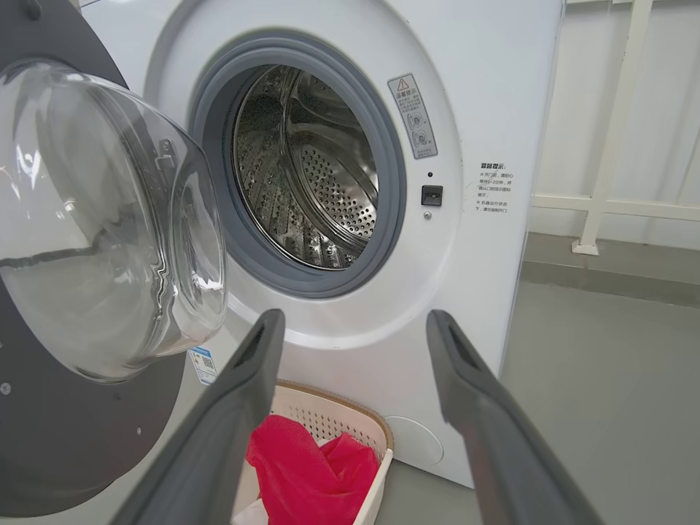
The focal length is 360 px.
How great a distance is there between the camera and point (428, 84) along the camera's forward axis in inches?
14.37

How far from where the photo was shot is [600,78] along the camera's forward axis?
3.662 ft

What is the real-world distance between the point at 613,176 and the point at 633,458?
848 mm

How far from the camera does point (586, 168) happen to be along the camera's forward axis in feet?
3.982

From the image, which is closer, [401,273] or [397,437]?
[401,273]

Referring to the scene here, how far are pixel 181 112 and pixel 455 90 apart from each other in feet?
1.274

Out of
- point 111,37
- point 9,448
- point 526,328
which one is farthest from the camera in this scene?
point 526,328

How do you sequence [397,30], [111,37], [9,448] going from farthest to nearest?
[111,37], [397,30], [9,448]

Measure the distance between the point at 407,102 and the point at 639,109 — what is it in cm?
113.6

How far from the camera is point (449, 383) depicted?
0.084 m

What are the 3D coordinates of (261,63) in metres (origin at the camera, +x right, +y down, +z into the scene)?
(-0.107, -0.238, 0.441)

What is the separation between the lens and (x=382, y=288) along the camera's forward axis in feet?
1.597

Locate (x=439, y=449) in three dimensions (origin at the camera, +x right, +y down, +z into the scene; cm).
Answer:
(13.7, 29.0, 53.2)

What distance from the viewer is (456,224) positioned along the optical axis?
0.401 meters

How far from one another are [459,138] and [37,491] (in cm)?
44.3

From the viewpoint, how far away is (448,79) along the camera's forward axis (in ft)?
1.120

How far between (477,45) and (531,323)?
33.04 inches

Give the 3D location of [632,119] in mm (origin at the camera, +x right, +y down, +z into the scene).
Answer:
(870, -440, 1125)

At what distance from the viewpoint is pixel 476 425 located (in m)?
0.072

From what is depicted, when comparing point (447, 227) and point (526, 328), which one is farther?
point (526, 328)

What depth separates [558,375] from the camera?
79.6 centimetres

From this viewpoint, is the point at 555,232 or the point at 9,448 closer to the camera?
the point at 9,448

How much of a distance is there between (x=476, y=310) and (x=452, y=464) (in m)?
0.284
